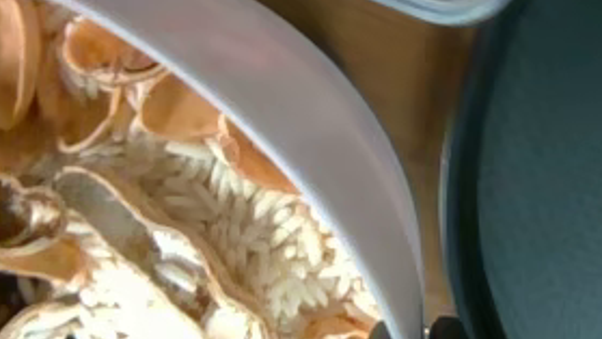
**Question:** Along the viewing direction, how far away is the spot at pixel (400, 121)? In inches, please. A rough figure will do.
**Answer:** It's about 12 inches away.

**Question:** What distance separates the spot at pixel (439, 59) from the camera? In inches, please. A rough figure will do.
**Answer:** Depth: 11 inches.

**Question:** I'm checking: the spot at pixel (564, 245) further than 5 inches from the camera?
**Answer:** Yes

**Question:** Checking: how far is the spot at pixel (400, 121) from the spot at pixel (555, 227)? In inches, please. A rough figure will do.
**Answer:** Approximately 3 inches.

